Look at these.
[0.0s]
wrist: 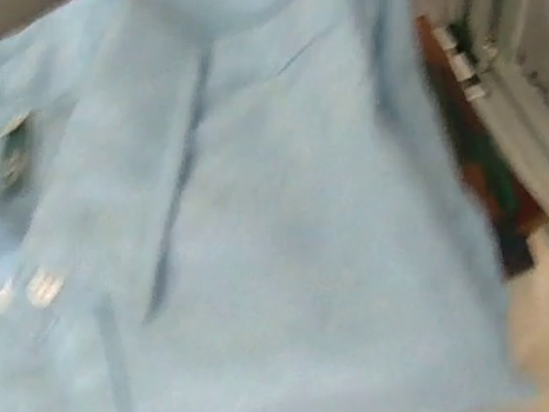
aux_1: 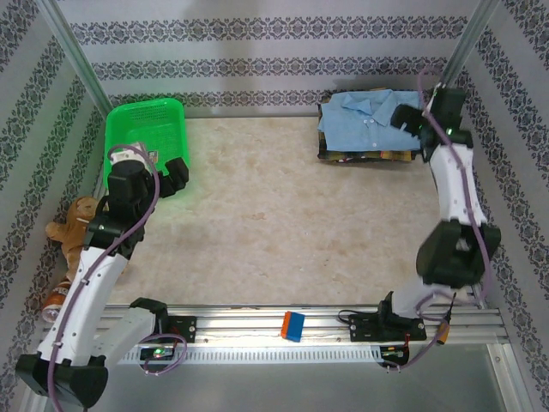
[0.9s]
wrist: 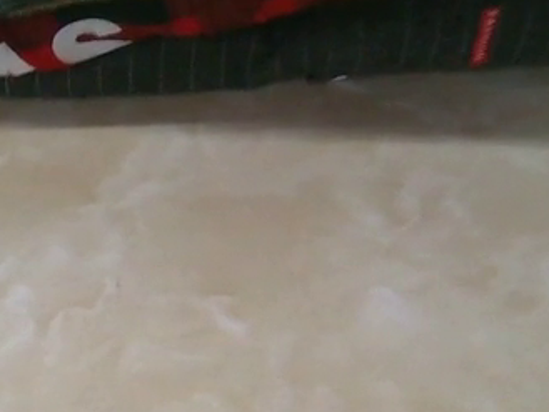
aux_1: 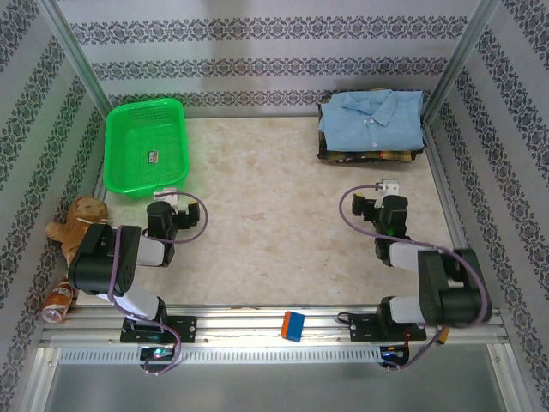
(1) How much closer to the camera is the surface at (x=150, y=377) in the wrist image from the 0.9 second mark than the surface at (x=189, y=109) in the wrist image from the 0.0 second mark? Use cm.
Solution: 6.2 cm.
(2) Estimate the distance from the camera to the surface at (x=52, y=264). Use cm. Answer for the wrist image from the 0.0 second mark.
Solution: ~23.7 cm.
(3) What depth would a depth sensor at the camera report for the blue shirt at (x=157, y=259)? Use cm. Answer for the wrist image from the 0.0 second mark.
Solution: ~22.9 cm.
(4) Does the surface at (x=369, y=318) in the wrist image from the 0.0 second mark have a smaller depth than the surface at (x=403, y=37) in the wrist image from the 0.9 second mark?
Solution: Yes.
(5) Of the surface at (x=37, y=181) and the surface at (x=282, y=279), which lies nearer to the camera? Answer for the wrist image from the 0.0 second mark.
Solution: The surface at (x=282, y=279).
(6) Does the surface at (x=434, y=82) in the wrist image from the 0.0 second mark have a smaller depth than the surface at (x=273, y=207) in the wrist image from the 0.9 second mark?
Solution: No.
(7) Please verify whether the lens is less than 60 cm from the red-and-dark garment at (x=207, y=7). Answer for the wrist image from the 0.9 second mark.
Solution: Yes.
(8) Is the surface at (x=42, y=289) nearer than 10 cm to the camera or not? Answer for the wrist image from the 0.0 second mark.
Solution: No.
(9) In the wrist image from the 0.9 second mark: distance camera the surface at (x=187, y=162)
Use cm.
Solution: ~24.0 cm.
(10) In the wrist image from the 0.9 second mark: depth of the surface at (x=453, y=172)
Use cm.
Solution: ~24.1 cm.
